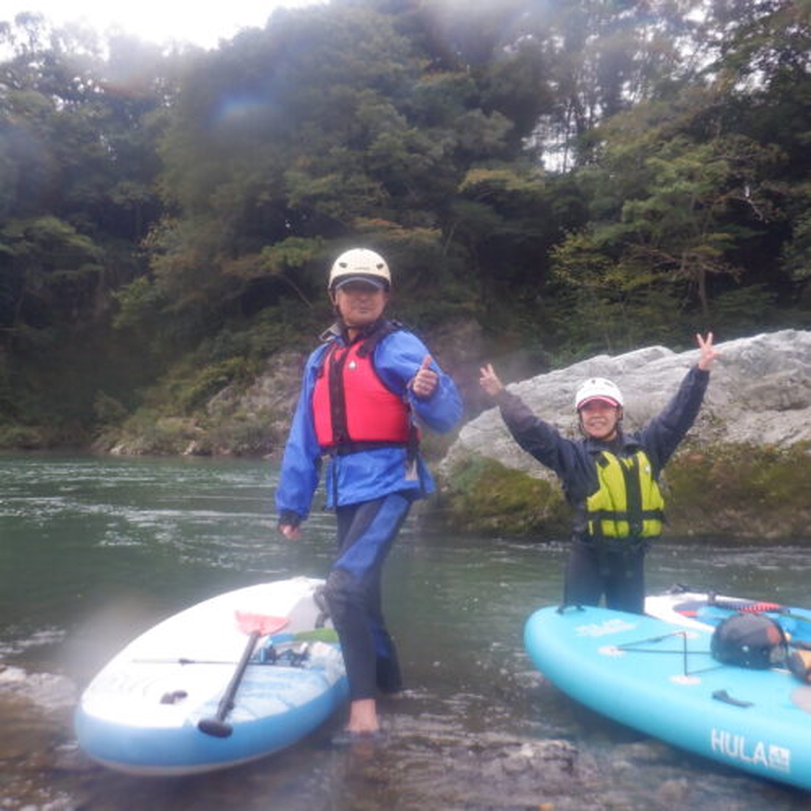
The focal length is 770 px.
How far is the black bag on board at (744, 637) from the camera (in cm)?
272.7
